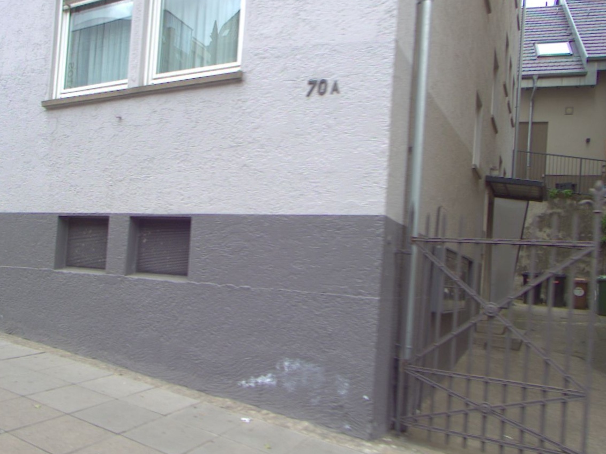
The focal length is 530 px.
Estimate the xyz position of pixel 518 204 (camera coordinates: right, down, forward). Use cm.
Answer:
(445, -43, 1158)

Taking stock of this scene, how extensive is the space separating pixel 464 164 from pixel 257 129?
387 cm

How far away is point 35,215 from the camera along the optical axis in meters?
5.77

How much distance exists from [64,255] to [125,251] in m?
1.05

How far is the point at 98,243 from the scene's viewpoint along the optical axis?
18.1 ft

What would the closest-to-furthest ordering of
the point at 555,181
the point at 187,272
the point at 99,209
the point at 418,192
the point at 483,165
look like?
the point at 418,192, the point at 187,272, the point at 99,209, the point at 483,165, the point at 555,181

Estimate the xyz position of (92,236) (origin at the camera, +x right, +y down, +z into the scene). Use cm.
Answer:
(-230, 10, 558)

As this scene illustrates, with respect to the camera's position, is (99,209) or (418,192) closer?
(418,192)

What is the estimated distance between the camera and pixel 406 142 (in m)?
4.63

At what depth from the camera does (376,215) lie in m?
4.19

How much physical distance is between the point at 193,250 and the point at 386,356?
1927mm

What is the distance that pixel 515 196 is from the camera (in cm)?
1160

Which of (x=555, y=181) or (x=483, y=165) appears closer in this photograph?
(x=483, y=165)

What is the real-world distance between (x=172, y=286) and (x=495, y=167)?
8.59 metres

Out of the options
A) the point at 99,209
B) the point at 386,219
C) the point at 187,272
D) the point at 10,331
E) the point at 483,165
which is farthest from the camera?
the point at 483,165

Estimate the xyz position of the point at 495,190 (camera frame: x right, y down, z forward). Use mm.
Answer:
(3894, -684, 11304)

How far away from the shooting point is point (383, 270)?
4.11 m

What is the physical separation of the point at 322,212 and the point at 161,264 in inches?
71.8

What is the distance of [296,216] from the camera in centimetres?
445

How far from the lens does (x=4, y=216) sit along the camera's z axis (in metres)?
6.00

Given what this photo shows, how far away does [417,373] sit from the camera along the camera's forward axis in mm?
4300

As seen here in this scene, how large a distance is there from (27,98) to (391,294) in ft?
15.5

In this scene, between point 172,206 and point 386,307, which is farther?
point 172,206
